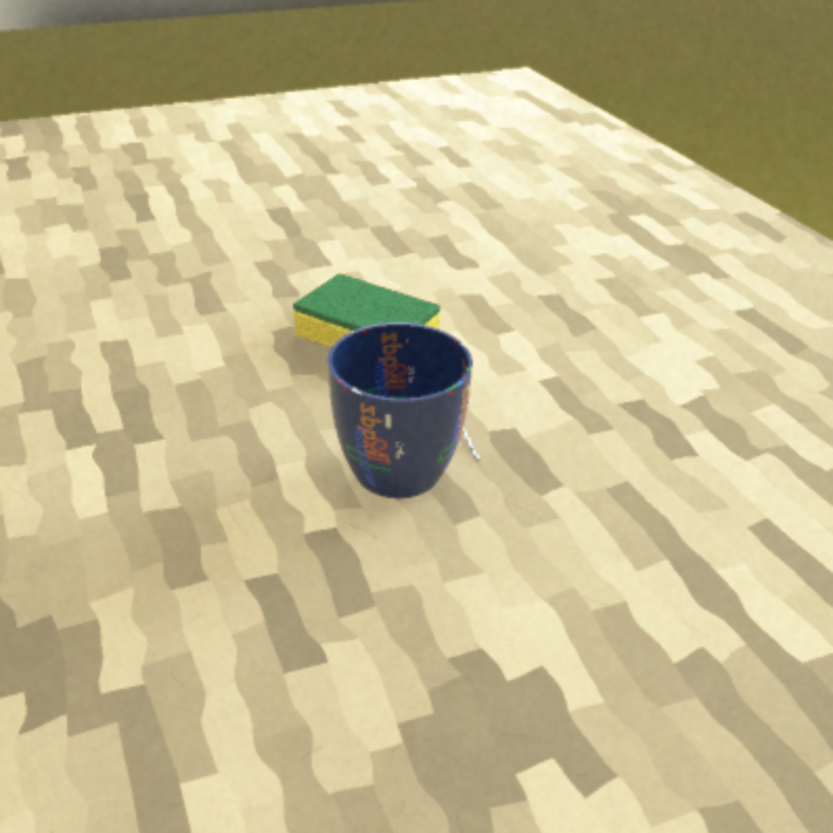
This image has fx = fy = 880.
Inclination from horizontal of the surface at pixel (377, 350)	88 deg
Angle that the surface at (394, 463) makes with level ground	80 deg
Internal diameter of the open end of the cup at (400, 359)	7.4 centimeters
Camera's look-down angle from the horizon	36 deg
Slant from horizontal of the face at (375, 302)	0 deg
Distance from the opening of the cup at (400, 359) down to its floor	7.3 centimeters
